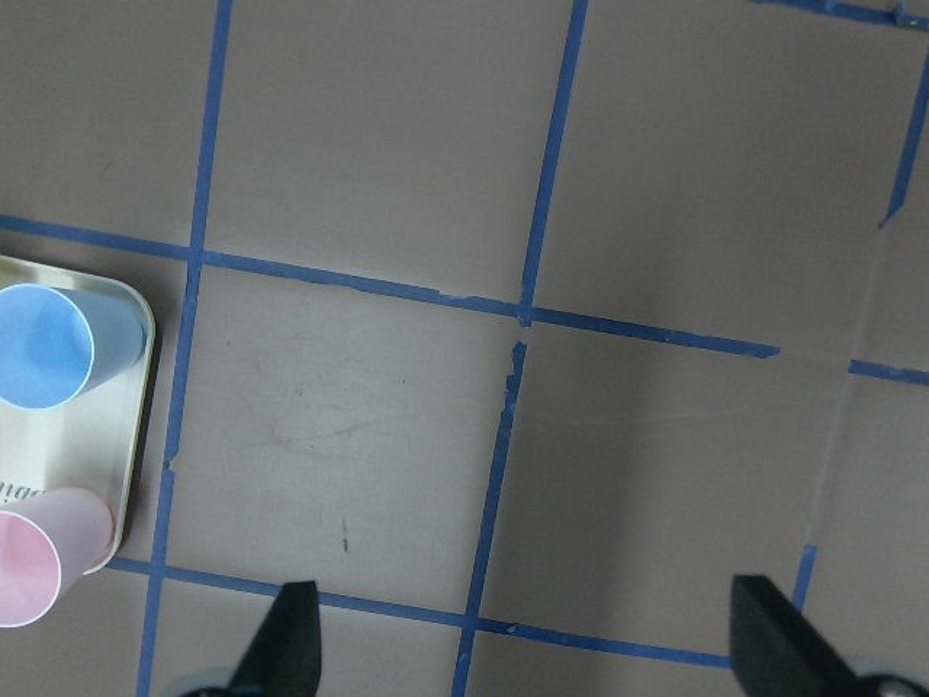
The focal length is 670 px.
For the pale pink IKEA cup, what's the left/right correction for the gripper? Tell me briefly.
11.2 inches left.
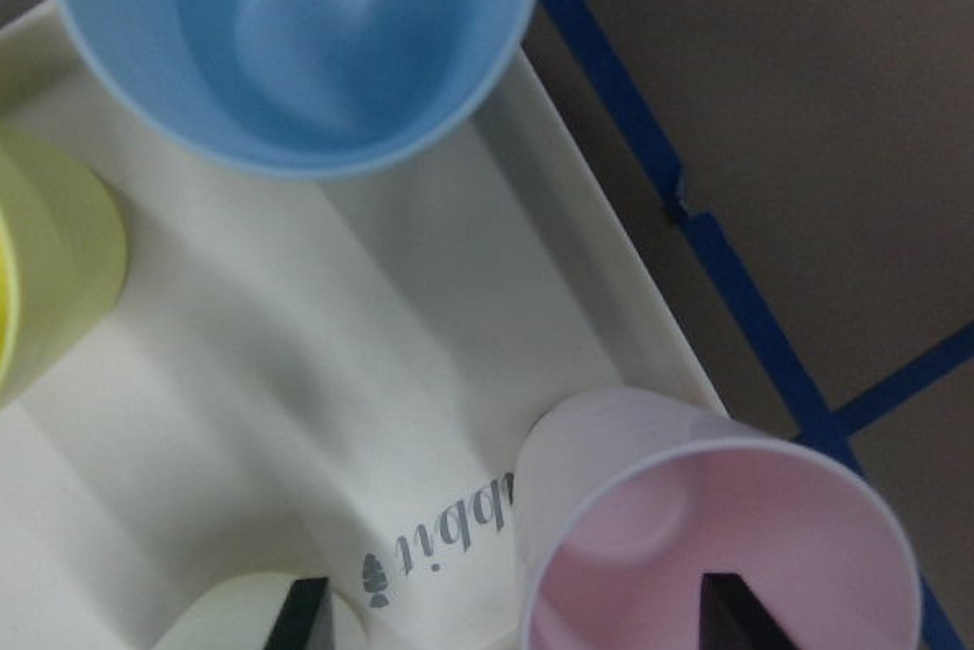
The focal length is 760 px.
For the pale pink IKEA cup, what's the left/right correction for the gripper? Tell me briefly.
1.7 inches right.
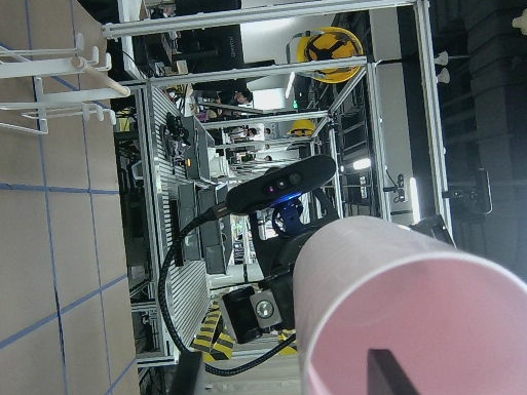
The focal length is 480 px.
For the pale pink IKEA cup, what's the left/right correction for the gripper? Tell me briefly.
3.4 inches right.
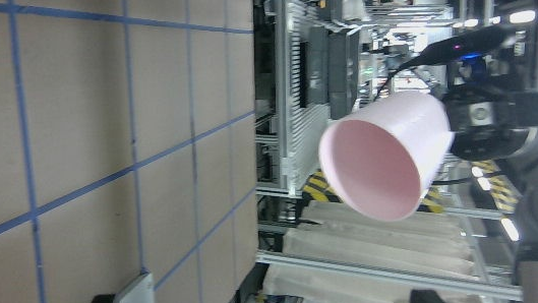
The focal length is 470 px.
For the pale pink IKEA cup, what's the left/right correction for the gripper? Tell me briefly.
5.0 inches right.
